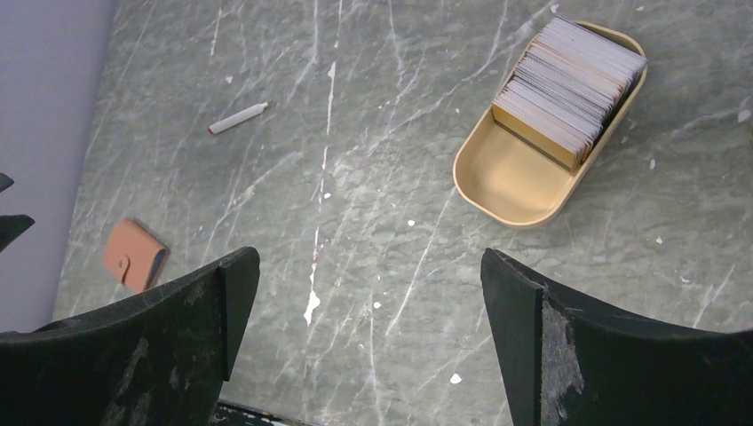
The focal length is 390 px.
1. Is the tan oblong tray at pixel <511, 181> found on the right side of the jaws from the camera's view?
yes
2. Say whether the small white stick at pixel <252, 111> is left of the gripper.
yes
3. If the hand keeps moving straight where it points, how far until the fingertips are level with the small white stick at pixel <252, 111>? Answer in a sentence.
The forward offset of the small white stick at pixel <252, 111> from the gripper's fingertips along the tool axis is 36.2 centimeters.
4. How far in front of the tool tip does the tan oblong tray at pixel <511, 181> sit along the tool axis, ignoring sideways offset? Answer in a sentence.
The approach depth from the fingertips to the tan oblong tray at pixel <511, 181> is about 18.5 centimeters.
